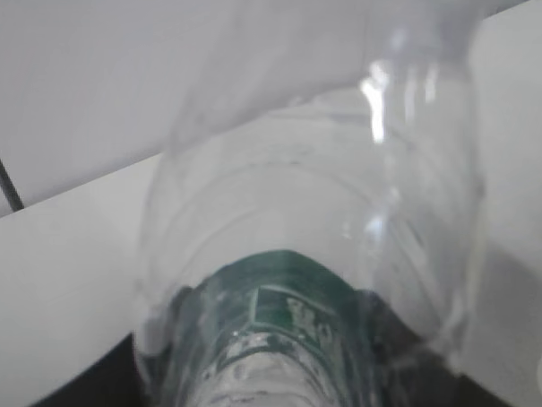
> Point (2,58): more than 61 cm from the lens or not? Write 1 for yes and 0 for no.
0
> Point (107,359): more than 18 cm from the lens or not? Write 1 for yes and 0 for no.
0
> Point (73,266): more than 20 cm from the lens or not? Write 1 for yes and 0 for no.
1
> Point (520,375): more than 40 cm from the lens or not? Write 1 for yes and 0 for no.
0
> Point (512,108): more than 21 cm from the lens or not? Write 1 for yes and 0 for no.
1
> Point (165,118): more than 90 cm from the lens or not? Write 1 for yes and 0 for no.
0
